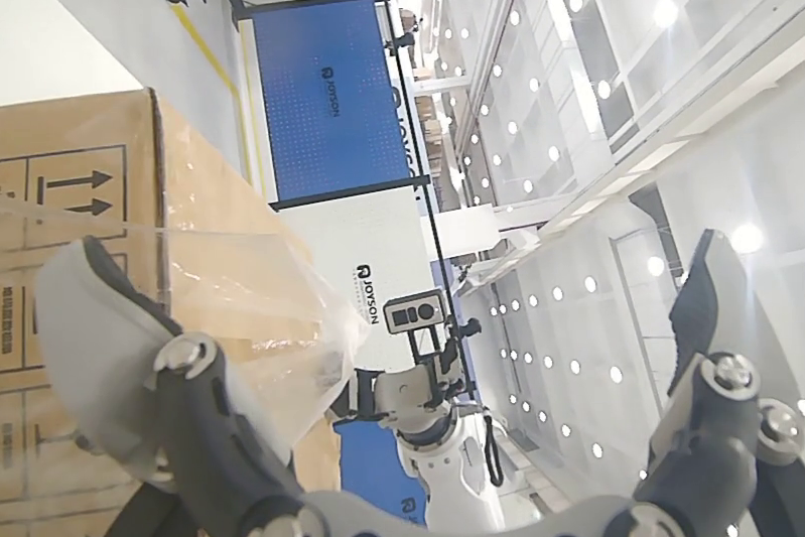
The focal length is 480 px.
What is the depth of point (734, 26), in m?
4.460
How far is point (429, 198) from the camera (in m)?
3.394
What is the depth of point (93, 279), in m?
0.085
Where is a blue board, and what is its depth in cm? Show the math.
Location: (324, 78)
Edge pixels: (265, 108), (390, 84)
Apparent size = √((390 − 265)² + (108 − 84)²) = 127 px
Physical size ≈ 90.5 cm
Distance from the camera = focal length × physical size / apparent size = 480 × 90.5 / 127 = 342.0 cm
